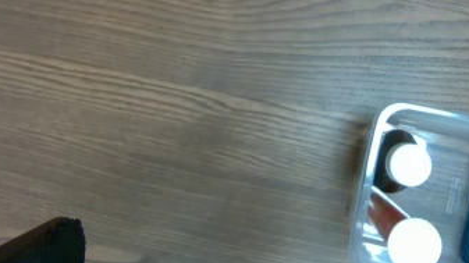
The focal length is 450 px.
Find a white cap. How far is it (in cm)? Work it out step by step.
Position in the image: (415, 241)
Edge pixels: (387, 246), (441, 246)
Size in pixels = 441 - 387 = 54 px
True size ≈ 3.4 cm
Distance from the camera = focal length × true size / size in pixels = 450 × 3.4 / 54 = 28.3 cm
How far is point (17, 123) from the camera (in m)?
0.422
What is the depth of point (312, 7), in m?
0.444
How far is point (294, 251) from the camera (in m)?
0.418
